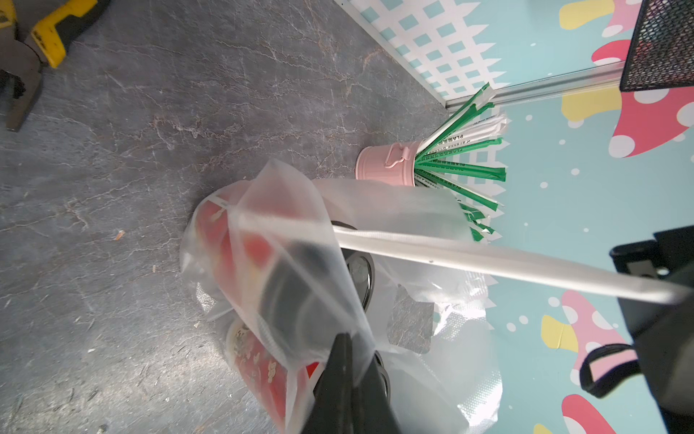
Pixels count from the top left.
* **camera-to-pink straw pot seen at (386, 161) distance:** 0.387 metres.
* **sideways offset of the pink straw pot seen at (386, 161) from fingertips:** Right by 0.061 metres.
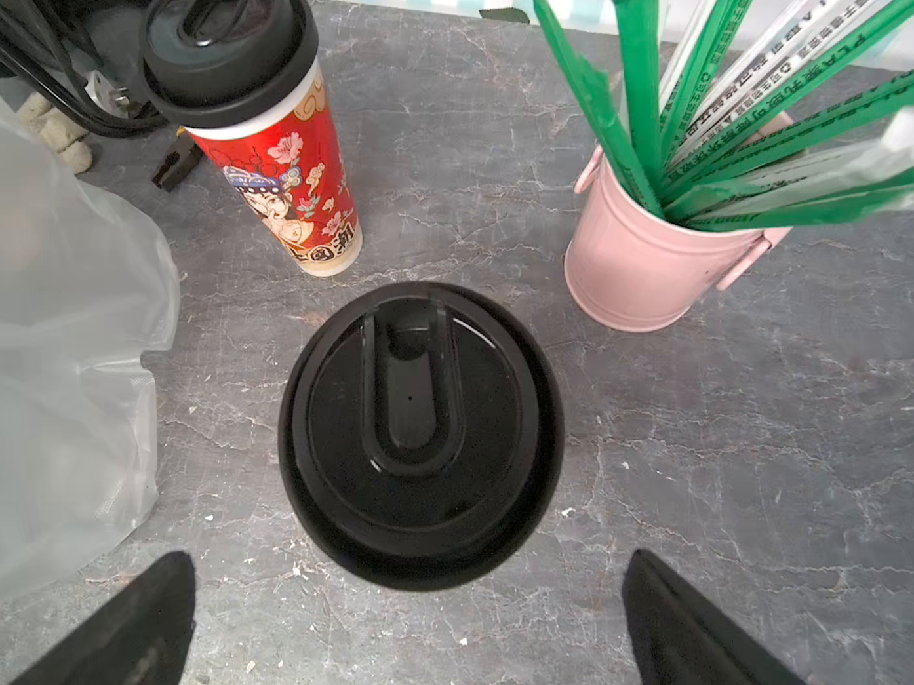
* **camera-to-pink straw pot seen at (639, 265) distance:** 0.246 metres.
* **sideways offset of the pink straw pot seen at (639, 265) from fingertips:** Right by 0.127 metres.
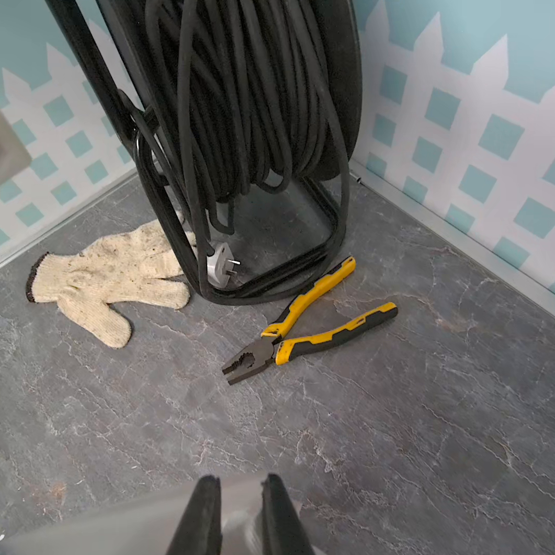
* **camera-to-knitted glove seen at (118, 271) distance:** 0.427 metres.
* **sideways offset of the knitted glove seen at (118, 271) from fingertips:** Left by 0.152 metres.
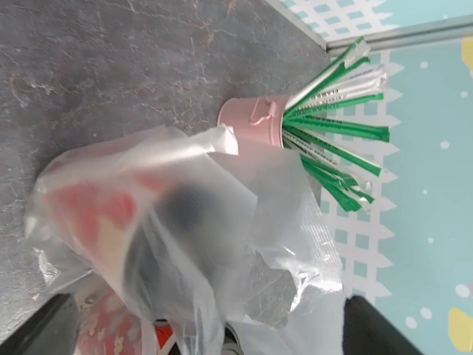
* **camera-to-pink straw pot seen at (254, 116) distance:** 0.437 metres.
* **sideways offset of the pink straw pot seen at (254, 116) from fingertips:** Right by 0.069 metres.
